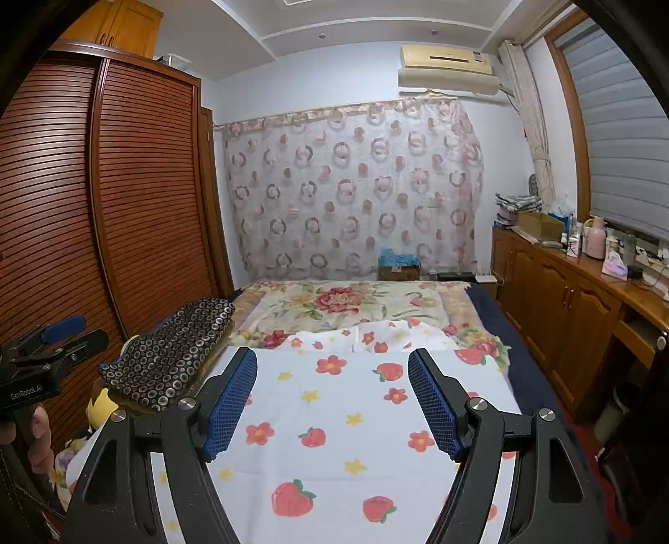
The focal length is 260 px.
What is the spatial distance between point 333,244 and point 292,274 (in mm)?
466

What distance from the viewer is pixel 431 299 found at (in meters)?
1.23

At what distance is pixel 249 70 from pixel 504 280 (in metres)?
2.86

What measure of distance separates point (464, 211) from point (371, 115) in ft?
3.52

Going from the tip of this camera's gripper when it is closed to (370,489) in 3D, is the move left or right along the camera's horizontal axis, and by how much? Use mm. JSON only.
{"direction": "right", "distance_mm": 38}

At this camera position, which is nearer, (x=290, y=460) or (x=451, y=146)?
(x=290, y=460)

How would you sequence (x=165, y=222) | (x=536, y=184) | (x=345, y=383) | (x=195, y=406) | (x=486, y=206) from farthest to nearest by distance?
(x=486, y=206), (x=536, y=184), (x=165, y=222), (x=345, y=383), (x=195, y=406)

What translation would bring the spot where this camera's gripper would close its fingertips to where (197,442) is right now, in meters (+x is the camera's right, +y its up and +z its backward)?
(-0.042, -0.010, 0.071)

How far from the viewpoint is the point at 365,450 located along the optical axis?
28.1 cm

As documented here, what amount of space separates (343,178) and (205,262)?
1.25m

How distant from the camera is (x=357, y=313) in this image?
1189mm

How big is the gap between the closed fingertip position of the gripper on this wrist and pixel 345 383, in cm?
30.7

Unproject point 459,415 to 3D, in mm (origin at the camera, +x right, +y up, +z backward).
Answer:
(39, -41, -67)

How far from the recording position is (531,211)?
144.9 cm

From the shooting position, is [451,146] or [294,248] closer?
[451,146]

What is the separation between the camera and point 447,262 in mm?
2043

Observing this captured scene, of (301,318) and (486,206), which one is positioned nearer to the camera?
(301,318)

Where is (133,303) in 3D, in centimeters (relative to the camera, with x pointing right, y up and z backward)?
(-76.8, -7.4, -75.6)

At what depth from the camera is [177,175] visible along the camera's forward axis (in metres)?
0.99

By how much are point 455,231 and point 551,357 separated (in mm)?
1259

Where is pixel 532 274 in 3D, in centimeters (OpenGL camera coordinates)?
(124.8, 6.1, -130.1)

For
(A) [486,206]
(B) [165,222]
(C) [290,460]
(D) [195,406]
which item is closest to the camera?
(D) [195,406]

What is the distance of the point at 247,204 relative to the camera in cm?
212.6

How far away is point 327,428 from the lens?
0.32 m

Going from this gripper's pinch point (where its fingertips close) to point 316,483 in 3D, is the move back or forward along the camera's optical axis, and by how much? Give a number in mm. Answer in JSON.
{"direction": "forward", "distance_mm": 109}

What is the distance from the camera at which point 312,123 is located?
180.1cm

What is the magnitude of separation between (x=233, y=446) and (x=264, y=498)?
0.319 feet
